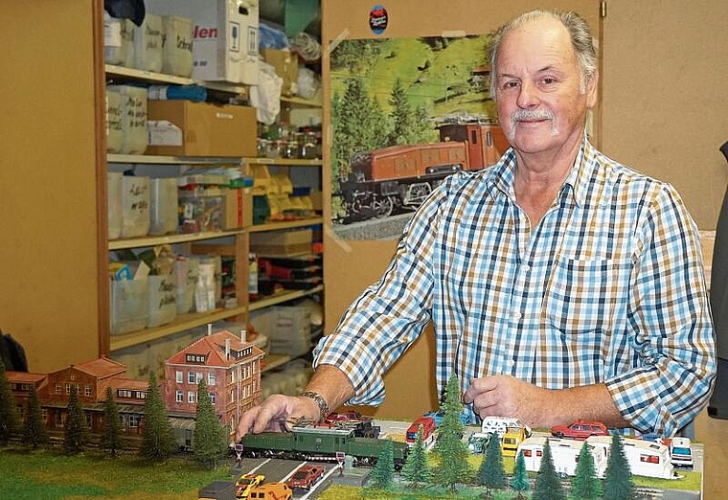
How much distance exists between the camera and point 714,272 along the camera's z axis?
2623 mm

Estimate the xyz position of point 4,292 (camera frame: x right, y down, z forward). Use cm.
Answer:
(-116, 14, 296)

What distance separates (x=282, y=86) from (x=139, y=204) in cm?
155

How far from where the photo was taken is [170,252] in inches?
165

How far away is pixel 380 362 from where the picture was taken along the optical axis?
6.73 ft

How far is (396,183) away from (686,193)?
0.97 metres

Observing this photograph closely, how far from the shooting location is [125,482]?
1378 millimetres

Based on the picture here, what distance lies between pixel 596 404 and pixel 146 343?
2.59 metres

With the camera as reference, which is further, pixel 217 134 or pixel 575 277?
pixel 217 134

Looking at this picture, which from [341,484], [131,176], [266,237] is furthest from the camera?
[266,237]

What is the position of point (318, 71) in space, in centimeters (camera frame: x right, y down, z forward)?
(-28, -111, 573)

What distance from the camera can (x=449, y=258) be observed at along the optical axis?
2.16 meters

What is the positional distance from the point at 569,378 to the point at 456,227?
1.44ft

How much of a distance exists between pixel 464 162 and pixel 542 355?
134cm

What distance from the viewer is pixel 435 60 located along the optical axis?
10.5 feet

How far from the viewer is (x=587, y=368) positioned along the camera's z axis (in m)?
1.98

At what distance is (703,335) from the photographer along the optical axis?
1841 millimetres

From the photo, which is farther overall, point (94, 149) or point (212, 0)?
point (212, 0)

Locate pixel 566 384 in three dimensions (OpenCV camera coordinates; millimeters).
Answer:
(438, 291, 1988)

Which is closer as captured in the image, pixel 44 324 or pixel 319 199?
pixel 44 324

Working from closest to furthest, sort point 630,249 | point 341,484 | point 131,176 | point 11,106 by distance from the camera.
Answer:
point 341,484
point 630,249
point 11,106
point 131,176

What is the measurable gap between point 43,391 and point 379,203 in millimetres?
1748

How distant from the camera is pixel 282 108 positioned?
538 cm
